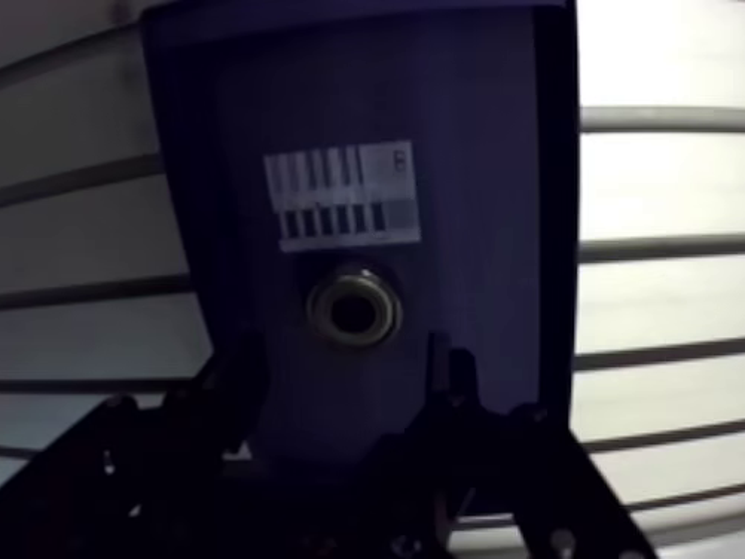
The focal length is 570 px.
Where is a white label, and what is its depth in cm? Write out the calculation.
Pixel: (342, 189)
Opposite edges: (271, 202), (415, 191)
Size in the image = sqrt((415 - 271)^2 + (202 - 191)^2) = 144 px
Physical size: about 5.0 cm
Distance = focal length * physical size / size in the image = 570 * 5.0 / 144 = 19.8 cm
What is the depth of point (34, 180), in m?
0.190
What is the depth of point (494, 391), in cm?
22.8
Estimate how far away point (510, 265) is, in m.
0.202
